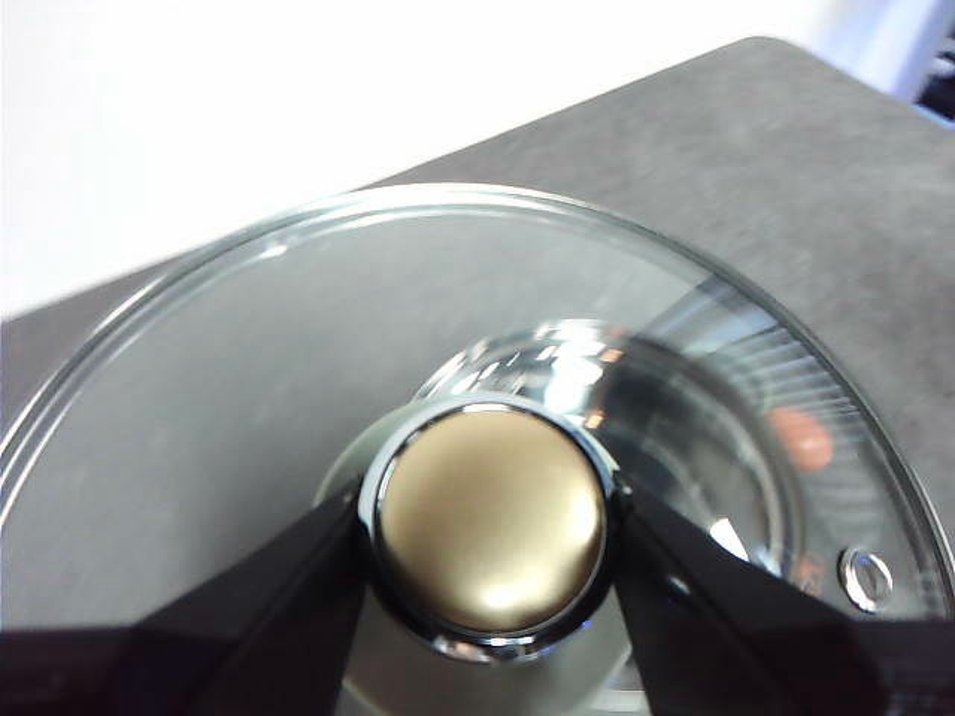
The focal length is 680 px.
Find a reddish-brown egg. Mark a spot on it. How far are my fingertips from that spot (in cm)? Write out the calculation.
Where the fingertips would meet: pixel (488, 495), depth ~ 13.3 cm
Reddish-brown egg: pixel (808, 440), depth ~ 18.8 cm
Forward = object depth - fingertip depth = 18.8 - 13.3 = 5.5 cm
Right of the fingertips ~ 8.8 cm
Down from the fingertips ~ -0.4 cm
Distance = sqrt(forward**2 + right**2 + down**2) = sqrt(5.5**2 + 8.8**2 + (-0.4)**2) = 10.4 cm
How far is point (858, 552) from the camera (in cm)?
17.9
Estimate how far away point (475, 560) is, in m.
0.101
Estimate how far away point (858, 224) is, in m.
0.736
